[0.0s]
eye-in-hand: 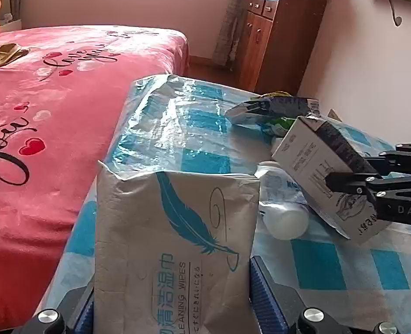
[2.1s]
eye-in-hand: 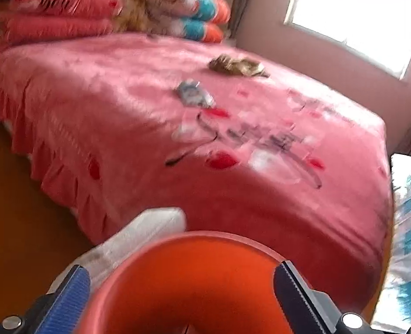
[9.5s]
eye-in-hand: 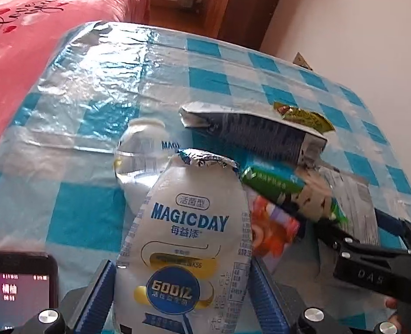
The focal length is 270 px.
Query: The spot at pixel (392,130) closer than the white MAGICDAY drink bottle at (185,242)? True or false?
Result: false
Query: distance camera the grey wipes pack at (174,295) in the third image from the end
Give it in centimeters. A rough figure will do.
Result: 10 cm
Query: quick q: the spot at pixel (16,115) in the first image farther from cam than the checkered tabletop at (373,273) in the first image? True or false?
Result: true
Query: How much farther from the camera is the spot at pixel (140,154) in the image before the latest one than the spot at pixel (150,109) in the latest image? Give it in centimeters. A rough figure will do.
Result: 20 cm
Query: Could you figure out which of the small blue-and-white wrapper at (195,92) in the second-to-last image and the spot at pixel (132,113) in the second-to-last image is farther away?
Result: the small blue-and-white wrapper at (195,92) in the second-to-last image
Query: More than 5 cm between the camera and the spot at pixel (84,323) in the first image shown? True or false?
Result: true
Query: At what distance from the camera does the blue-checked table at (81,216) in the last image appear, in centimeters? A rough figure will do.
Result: 18 cm
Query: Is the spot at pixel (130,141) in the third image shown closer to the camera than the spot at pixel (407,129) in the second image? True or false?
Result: true
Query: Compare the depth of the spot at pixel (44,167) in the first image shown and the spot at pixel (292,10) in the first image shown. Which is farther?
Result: the spot at pixel (292,10) in the first image shown
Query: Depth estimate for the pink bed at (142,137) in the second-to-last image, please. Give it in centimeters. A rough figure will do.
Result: 49 cm
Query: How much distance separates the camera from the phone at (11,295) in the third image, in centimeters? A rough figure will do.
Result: 12 cm
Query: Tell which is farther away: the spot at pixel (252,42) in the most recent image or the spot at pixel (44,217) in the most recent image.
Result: the spot at pixel (252,42) in the most recent image
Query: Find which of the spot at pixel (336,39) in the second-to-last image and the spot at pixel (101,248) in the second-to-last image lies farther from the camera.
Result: the spot at pixel (336,39) in the second-to-last image
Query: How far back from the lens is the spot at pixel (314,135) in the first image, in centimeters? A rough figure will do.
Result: 23 cm
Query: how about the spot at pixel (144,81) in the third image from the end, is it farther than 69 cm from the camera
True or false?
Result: false
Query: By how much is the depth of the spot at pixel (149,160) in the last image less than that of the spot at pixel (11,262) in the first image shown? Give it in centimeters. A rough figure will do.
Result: 3 cm
